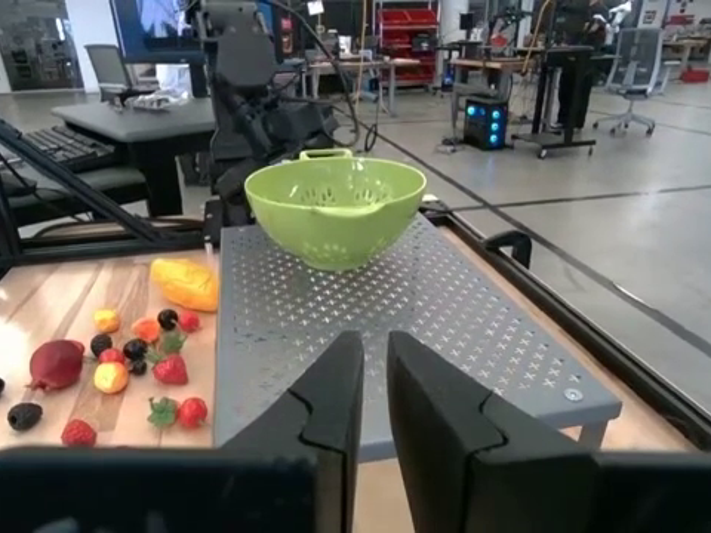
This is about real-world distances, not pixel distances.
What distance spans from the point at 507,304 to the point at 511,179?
409.6 centimetres

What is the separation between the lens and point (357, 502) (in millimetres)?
363

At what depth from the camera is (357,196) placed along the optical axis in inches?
19.28

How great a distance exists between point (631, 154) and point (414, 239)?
523.5cm

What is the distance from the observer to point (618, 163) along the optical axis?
4616 mm

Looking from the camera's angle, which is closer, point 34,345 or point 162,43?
point 34,345

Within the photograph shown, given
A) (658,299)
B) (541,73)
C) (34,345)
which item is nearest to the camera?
(34,345)

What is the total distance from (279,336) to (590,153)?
210.26 inches

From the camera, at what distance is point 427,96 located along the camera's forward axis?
6144 millimetres

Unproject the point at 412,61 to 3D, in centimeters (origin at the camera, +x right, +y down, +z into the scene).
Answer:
(60.9, -221.0, 520.4)

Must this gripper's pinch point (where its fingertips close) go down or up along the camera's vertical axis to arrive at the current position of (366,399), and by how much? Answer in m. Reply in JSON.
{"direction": "down", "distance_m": 0.056}

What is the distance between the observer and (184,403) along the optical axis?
439 mm

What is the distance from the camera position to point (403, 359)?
9.0 centimetres

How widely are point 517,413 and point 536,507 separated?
1.00 inches

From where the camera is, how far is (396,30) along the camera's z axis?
16.959ft

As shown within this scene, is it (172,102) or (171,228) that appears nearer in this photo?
(171,228)

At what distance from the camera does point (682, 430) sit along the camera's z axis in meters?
0.441

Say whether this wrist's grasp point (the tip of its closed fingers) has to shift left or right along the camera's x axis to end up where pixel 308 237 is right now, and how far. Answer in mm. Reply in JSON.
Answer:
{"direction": "left", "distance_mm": 41}

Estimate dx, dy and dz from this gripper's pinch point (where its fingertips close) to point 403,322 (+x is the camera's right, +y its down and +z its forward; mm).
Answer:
(28, 19, 225)

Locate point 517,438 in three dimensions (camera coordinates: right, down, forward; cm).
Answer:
(2.0, 2.2, 6.1)

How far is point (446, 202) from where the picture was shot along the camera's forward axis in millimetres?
3661

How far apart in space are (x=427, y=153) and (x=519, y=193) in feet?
4.420

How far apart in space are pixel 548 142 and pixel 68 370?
16.928 feet

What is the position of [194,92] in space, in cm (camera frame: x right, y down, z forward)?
(-46.7, -50.6, 136.9)

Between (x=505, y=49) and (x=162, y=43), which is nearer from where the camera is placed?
(x=162, y=43)

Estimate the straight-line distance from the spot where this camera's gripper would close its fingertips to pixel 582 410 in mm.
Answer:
203

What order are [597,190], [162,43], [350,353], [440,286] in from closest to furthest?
[350,353]
[440,286]
[162,43]
[597,190]
